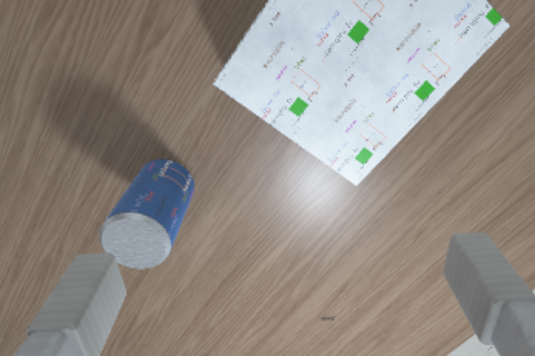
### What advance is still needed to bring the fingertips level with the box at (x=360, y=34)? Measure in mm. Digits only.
261

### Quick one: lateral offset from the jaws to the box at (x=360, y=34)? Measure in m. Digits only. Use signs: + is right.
0.071

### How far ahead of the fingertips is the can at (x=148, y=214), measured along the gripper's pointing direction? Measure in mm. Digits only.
218

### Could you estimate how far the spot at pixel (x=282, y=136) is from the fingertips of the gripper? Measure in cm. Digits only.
34.4

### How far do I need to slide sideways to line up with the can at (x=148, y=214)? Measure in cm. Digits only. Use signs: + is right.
-12.2

